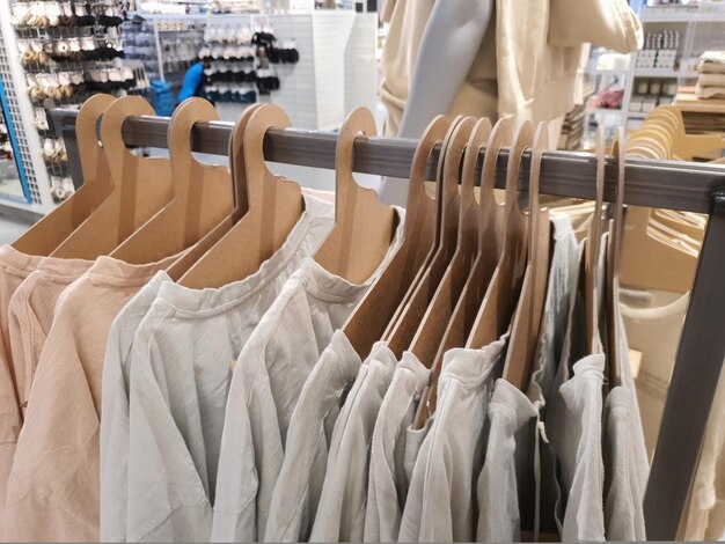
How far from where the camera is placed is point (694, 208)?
56 centimetres

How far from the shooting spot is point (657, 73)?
10.2ft

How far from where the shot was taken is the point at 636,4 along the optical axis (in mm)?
3066

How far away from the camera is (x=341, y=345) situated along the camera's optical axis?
56 cm

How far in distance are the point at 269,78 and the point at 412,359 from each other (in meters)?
5.73

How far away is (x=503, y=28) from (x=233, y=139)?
2.16ft

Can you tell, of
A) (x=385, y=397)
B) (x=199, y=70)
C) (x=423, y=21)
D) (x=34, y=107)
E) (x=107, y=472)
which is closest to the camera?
(x=385, y=397)

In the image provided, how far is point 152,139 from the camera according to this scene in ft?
2.87

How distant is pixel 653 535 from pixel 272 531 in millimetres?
476

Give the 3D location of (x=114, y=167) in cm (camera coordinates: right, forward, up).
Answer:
(-38, 86, 16)

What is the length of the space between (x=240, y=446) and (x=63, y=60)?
167 inches

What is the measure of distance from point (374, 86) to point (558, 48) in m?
5.20

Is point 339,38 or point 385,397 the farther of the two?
point 339,38

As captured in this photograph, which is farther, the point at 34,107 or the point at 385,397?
the point at 34,107

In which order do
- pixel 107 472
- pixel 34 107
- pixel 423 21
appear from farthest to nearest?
pixel 34 107, pixel 423 21, pixel 107 472

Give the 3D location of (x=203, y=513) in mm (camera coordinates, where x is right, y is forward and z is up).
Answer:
(-180, 625, -272)

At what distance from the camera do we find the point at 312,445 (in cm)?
54

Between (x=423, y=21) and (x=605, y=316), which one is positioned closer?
(x=605, y=316)

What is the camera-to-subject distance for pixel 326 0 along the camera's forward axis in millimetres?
5684

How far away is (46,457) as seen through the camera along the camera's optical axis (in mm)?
656

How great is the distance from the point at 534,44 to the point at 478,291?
773 mm

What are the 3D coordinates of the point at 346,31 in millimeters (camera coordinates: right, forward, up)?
(-168, 5941, 2577)

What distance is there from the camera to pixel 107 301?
70 cm
